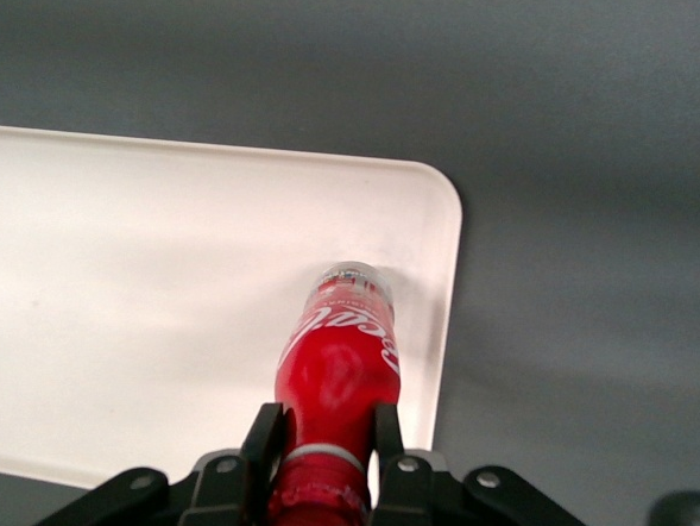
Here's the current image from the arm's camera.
the bottle at pixel (335, 367) depth estimate ... 15.7 centimetres
farthest of point (504, 513) and point (542, 217) ... point (542, 217)
extra camera distance point (525, 91) compared to point (294, 437) ... 15.0 centimetres
point (630, 324) depth value ... 29.6 centimetres
Euclidean point (630, 324)–the bottle at pixel (335, 367) ... 23.4 centimetres
point (138, 294) range from camera ... 33.3 centimetres
point (398, 42) distance to camera ... 29.3 centimetres
